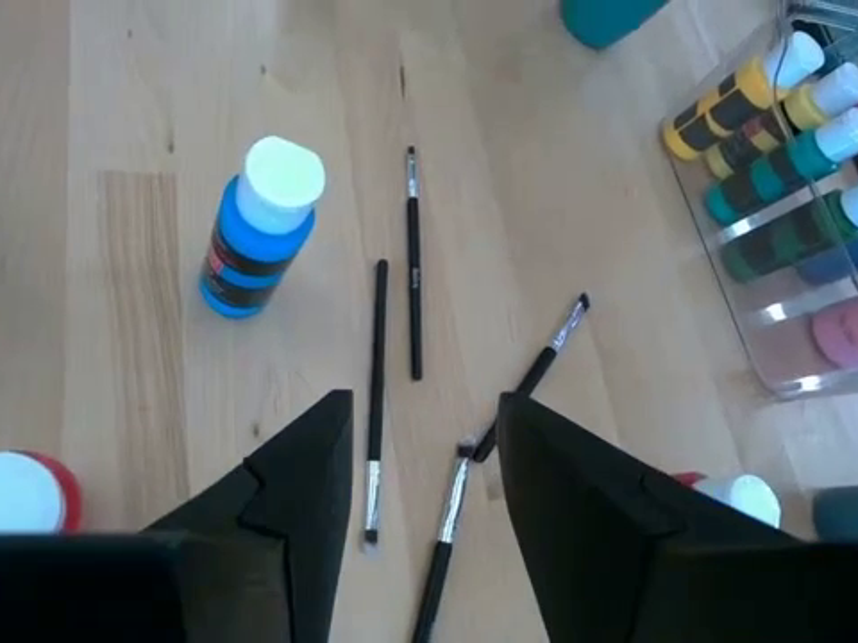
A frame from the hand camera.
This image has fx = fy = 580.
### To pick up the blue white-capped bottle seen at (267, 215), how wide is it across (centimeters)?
roughly 3.0cm

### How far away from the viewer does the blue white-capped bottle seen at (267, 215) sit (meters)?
roughly 0.193m

